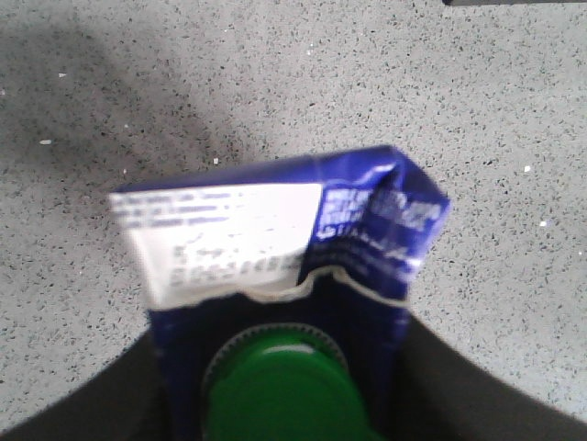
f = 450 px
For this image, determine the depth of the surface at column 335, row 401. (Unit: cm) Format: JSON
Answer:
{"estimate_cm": 8.6}
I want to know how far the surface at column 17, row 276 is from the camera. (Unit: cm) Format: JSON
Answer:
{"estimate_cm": 27.7}
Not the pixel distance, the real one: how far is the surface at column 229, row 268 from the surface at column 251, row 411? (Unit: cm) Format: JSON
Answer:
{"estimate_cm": 2.6}
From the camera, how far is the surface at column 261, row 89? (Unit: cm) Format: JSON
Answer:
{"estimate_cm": 30.2}
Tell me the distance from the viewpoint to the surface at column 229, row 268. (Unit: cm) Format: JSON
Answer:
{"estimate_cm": 9.0}
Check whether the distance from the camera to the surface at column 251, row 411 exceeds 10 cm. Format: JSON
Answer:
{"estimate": false}
